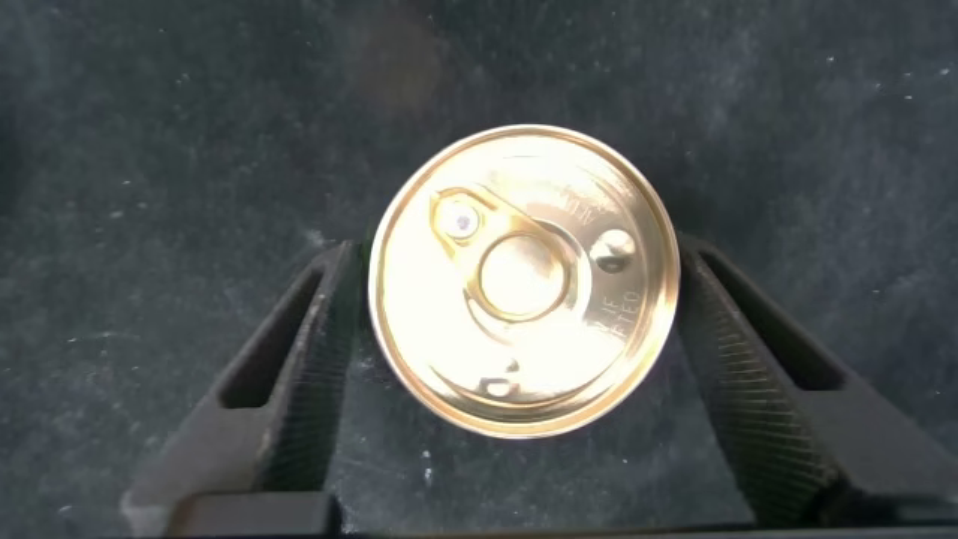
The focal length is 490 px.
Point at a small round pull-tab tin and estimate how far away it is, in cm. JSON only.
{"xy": [524, 262], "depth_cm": 9.4}
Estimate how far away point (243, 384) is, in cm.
8.0
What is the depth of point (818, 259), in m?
0.15
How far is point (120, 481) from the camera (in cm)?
12.8
